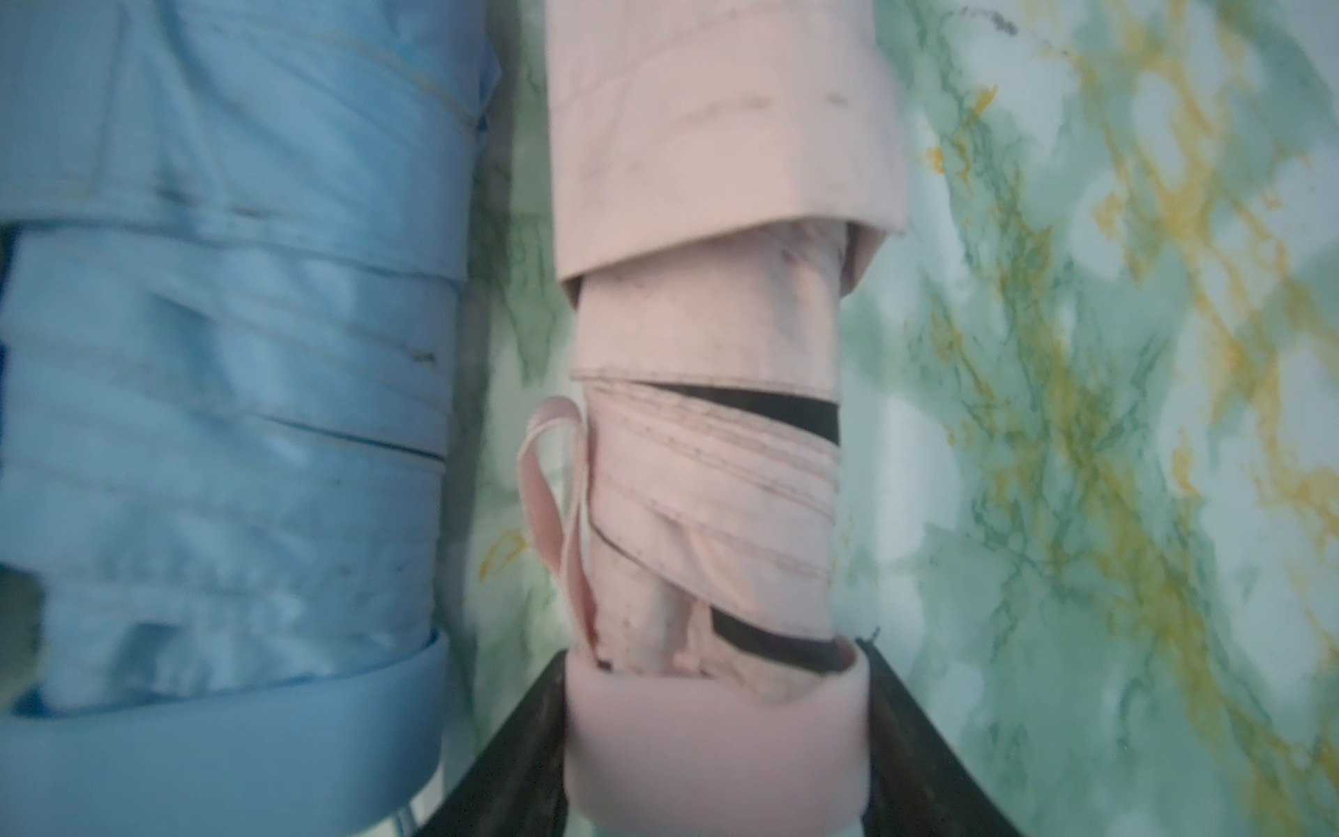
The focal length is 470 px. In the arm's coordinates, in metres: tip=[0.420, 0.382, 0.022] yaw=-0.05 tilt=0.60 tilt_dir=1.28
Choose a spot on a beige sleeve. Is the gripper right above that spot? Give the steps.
Beige sleeve: pixel (722, 109)
Going straight down, the gripper lands at: (698, 676)
Offset right in the image ≈ -0.004 m
Offset up in the image ≈ 0.087 m
Image right, in the arm's axes = (cos(yaw), sin(yaw)) = (cos(-0.05), sin(-0.05)) = (0.999, -0.050)
Image up, in the arm's axes = (-sin(yaw), cos(yaw)) = (0.050, 0.999)
Move = offset right × image right + offset up × image up = -0.004 × (0.999, -0.050) + 0.087 × (0.050, 0.999) = (0.000, 0.087) m
New position = tip + move = (0.420, 0.382) + (0.000, 0.087) = (0.420, 0.469) m
Distance to move = √(0.000² + 0.087²) = 0.087 m
Lined up (within 0.02 m)? 0.087 ≥ 0.02, so no
